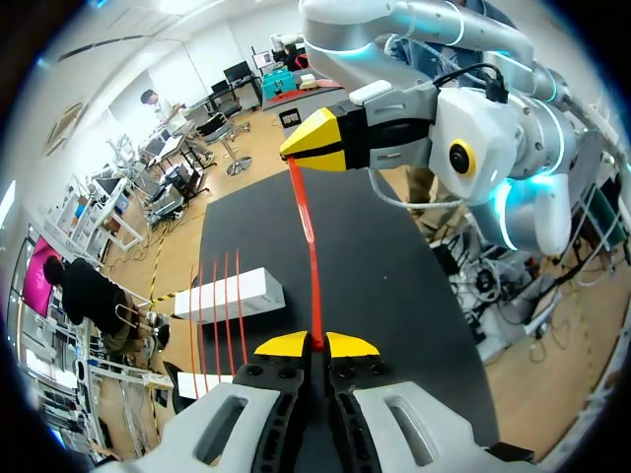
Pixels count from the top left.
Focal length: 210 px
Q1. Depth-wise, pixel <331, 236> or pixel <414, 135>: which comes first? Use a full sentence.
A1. Out of pixel <331, 236> and pixel <414, 135>, closest to the camera is pixel <414, 135>.

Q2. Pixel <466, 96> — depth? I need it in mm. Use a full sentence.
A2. The depth of pixel <466, 96> is 93 mm.

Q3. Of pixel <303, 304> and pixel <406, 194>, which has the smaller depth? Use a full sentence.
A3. Comparing how far pixel <303, 304> and pixel <406, 194> are from the camera, the nearer is pixel <303, 304>.

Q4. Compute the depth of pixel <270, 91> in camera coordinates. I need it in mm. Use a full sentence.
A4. From the viewpoint of this photo, pixel <270, 91> is 1406 mm away.

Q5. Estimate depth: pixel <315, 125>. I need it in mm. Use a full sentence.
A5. Seen from the camera, pixel <315, 125> lies at a depth of 131 mm.

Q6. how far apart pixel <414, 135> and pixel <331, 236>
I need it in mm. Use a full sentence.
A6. The vector from pixel <414, 135> to pixel <331, 236> has a length of 437 mm.

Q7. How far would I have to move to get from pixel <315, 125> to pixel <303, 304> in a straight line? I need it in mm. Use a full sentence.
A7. The vector from pixel <315, 125> to pixel <303, 304> has a length of 428 mm.

